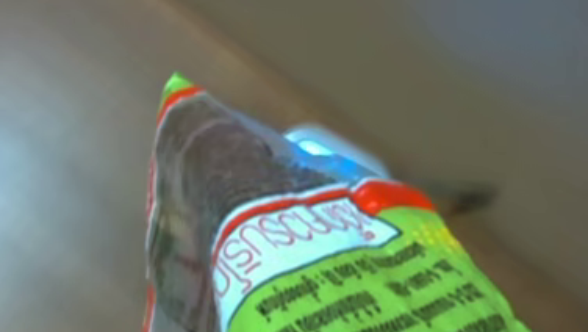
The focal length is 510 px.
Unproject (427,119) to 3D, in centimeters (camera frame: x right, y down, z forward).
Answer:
(10.5, -3.6, 41.8)

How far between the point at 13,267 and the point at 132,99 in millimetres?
172

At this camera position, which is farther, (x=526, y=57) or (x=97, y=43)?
(x=97, y=43)

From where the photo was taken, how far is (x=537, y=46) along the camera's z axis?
0.320 meters

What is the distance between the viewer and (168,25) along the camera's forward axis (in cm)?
48.5

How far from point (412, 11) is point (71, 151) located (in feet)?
0.925

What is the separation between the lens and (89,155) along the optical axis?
0.409 metres

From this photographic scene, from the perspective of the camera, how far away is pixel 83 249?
1.229 ft

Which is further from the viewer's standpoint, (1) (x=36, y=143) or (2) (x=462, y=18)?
(1) (x=36, y=143)

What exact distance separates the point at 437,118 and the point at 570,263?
0.166m

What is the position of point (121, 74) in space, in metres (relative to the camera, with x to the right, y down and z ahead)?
(-0.155, -0.081, 0.450)

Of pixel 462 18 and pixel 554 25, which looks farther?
pixel 462 18

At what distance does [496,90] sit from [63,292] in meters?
0.338

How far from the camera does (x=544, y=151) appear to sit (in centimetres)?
36.8

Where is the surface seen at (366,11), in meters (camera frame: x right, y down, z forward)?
(0.051, -0.110, 0.381)

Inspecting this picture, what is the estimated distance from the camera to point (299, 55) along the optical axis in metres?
0.460

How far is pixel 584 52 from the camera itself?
1.001 ft

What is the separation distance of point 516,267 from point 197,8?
1.257ft

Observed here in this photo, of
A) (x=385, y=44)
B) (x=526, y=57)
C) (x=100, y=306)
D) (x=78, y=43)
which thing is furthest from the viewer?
(x=78, y=43)

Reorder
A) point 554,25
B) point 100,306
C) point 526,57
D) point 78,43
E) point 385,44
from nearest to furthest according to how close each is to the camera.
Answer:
1. point 554,25
2. point 526,57
3. point 100,306
4. point 385,44
5. point 78,43

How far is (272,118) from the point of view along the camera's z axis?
1.543 feet

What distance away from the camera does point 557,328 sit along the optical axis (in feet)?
1.472

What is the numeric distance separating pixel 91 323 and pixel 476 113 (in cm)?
31.9
